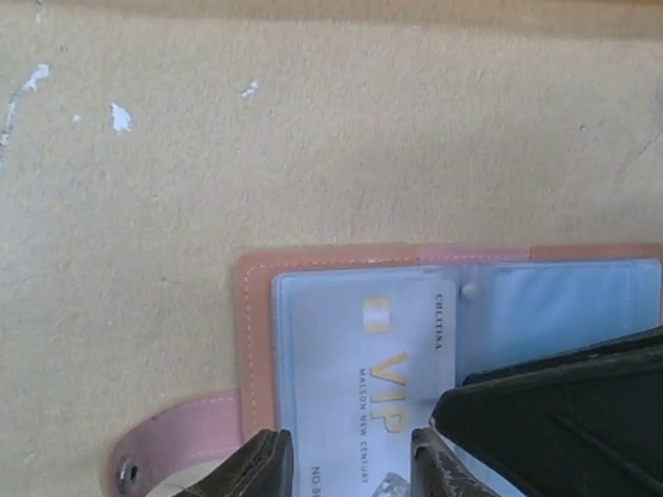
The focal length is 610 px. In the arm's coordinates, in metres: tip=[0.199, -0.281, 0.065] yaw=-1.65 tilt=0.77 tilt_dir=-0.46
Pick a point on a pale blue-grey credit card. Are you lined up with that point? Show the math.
Pale blue-grey credit card: pixel (358, 403)
Going straight down, the gripper lands at: (301, 397)
Error right in the picture ≈ 0.019 m
Error up in the picture ≈ -0.003 m
Picture right, in the arm's axes = (cos(yaw), sin(yaw)) = (cos(-1.65), sin(-1.65)) = (-0.079, -0.997)
Picture up, in the arm's axes = (-sin(yaw), cos(yaw)) = (0.997, -0.079)
Move = error right · picture right + error up · picture up = 0.019 · (-0.079, -0.997) + (-0.003) · (0.997, -0.079) = (-0.004, -0.019) m
Target = tip + move = (0.199, -0.281) + (-0.004, -0.019) = (0.195, -0.300) m
Length of the move = √((-0.004)² + (-0.019)²) = 0.019 m
Lined up (within 0.02 m)? 0.019 < 0.02, so yes
